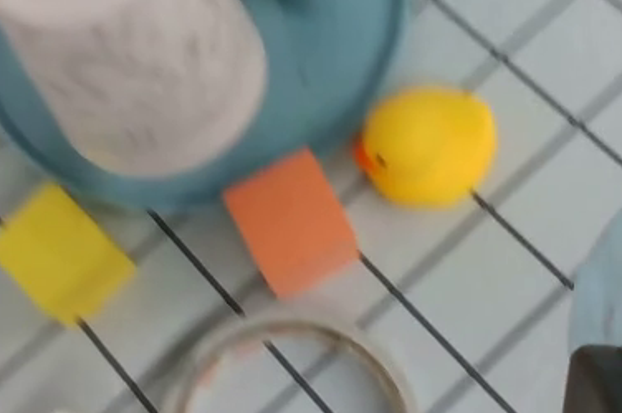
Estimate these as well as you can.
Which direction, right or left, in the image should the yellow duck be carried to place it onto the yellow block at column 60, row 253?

left

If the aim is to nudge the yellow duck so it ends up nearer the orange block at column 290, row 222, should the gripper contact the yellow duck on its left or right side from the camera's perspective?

right

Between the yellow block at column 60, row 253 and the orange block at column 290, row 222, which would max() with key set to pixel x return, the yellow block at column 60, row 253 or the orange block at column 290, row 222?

the orange block

